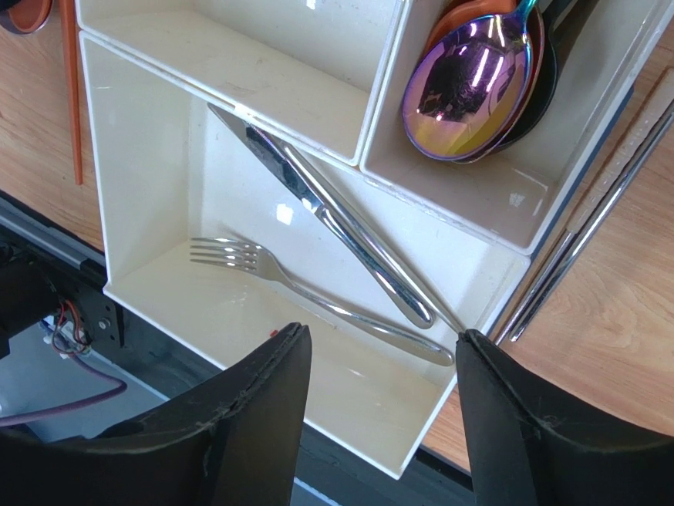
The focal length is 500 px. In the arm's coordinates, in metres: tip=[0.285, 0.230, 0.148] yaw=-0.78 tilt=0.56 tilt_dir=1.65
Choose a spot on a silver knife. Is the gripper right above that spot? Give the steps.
Silver knife: pixel (342, 225)
Spot straight below the gripper: (494, 189)
Gap right in the image ≈ -0.087 m
Gap up in the image ≈ -0.034 m
Image right, in the arm's axes = (cos(yaw), sin(yaw)) = (cos(-0.78), sin(-0.78)) = (0.711, -0.703)
Image up, in the arm's axes = (-sin(yaw), cos(yaw)) = (0.703, 0.711)
Move = gap right × image right + gap up × image up = -0.087 × (0.711, -0.703) + (-0.034) × (0.703, 0.711) = (-0.086, 0.037) m
Goal = tip + move = (0.285, 0.230) + (-0.086, 0.037) = (0.199, 0.267) m
Distance to move = √((-0.086)² + 0.037²) = 0.094 m
Lined up (within 0.02 m)? 0.094 ≥ 0.02, so no
